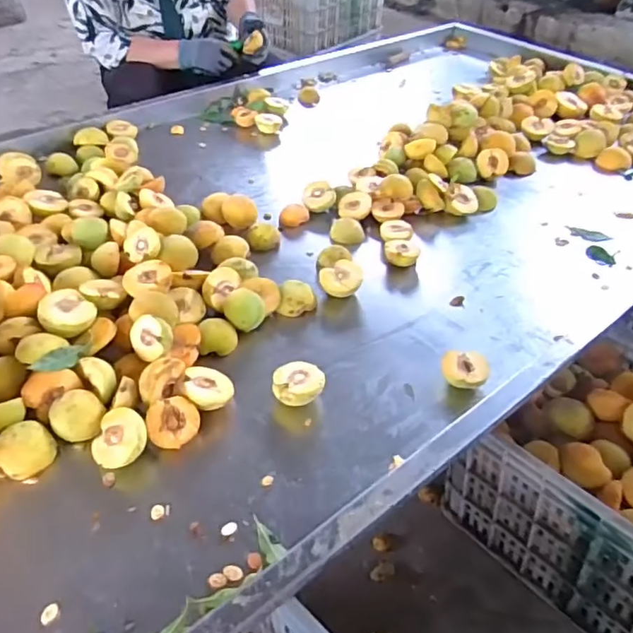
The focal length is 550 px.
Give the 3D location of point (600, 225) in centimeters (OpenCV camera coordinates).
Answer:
(51.0, -16.5, 99.1)

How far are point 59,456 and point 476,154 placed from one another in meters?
0.90

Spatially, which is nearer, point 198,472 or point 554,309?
point 198,472

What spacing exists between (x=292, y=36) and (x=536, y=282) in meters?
1.49

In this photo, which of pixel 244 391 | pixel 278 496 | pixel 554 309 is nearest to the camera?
pixel 278 496

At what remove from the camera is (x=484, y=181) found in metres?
1.09

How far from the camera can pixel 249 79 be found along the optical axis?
135.7 cm

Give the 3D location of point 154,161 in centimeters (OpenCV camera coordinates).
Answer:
(-33.9, -32.5, 114.4)

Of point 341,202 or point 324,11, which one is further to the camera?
point 324,11

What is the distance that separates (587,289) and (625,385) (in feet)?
0.54

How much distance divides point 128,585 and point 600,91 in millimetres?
1402

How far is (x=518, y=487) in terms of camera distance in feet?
2.62

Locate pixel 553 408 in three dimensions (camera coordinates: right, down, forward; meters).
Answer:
(0.365, 0.142, 0.856)

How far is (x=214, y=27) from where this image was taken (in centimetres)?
147.3

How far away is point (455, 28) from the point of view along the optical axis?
1673 millimetres

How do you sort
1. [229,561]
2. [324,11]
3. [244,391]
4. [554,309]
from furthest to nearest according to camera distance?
[324,11]
[554,309]
[244,391]
[229,561]

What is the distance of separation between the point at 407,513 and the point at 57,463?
60.9cm

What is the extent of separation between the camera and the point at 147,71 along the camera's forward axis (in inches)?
54.73

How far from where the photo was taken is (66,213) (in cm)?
93.4

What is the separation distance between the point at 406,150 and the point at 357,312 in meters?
0.44

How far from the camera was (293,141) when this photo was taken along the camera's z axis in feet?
4.11

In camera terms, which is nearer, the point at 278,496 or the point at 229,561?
the point at 229,561

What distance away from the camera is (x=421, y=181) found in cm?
99.8
